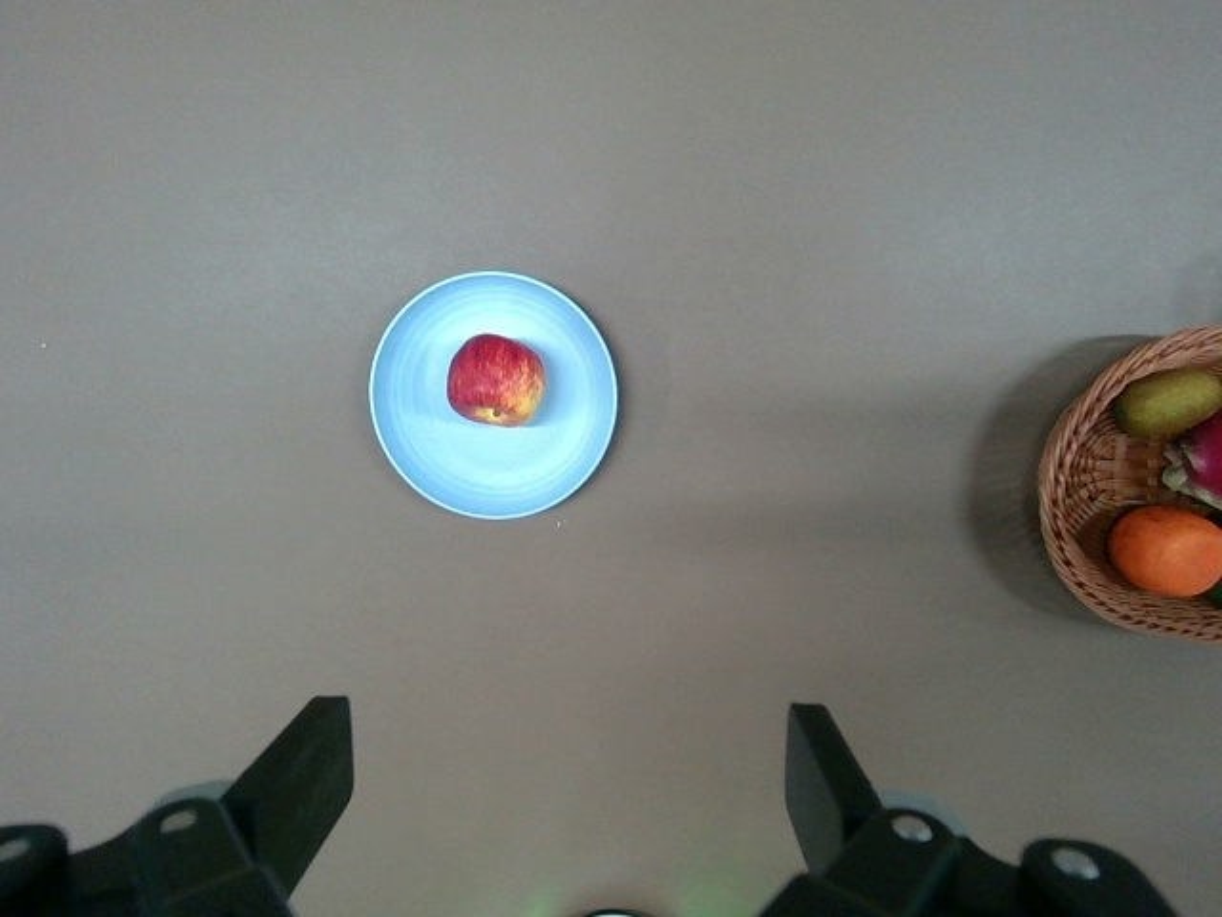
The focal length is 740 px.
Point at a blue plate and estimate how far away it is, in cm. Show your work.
Pixel: (478, 469)
Opposite edges: (493, 272), (493, 518)
Apparent span = 518 - 272 = 246 px
Physical span: about 19.8 cm
Distance from the camera = focal length * physical span / apparent span = 740 * 19.8 / 246 = 59.6 cm
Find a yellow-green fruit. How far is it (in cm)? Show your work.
Pixel: (1159, 405)
Opposite edges: (1161, 371), (1177, 434)
Apparent span = sqrt((1177 - 1161)^2 + (434 - 371)^2) = 65 px
Physical span: about 4.9 cm
Distance from the camera = focal length * physical span / apparent span = 740 * 4.9 / 65 = 55.8 cm
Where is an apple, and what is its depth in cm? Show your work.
Pixel: (499, 381)
Opposite edges: (450, 371), (544, 389)
Apparent span = sqrt((544 - 450)^2 + (389 - 371)^2) = 96 px
Physical span: about 7.0 cm
Distance from the camera = focal length * physical span / apparent span = 740 * 7.0 / 96 = 54.0 cm
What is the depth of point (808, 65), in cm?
57.0
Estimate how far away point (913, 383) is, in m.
0.613
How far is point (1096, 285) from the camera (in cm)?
59.8
